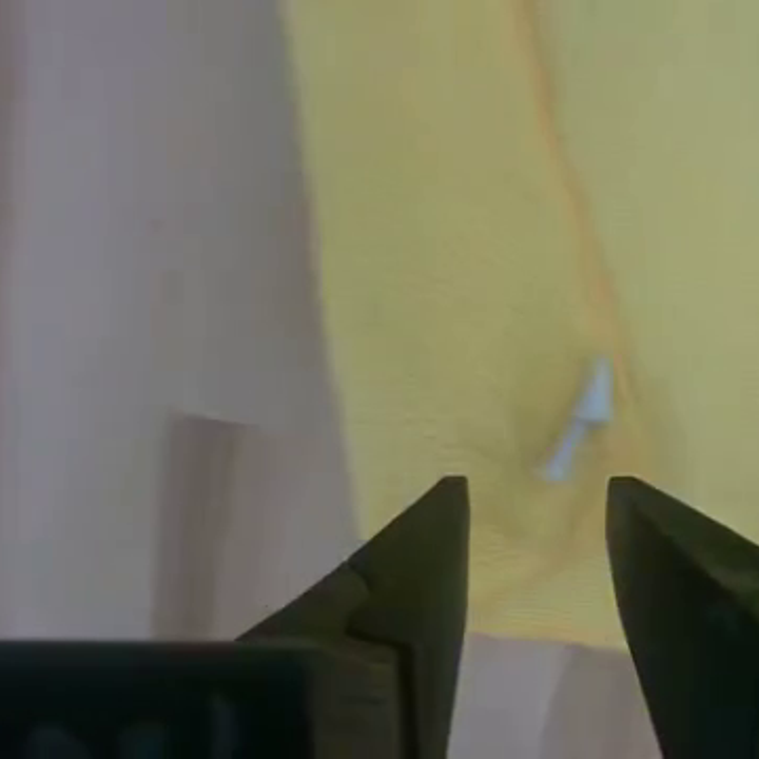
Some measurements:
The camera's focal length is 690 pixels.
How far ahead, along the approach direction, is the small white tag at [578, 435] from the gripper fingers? 85 millimetres
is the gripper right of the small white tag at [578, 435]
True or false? False
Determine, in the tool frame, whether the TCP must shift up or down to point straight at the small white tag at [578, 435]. Down
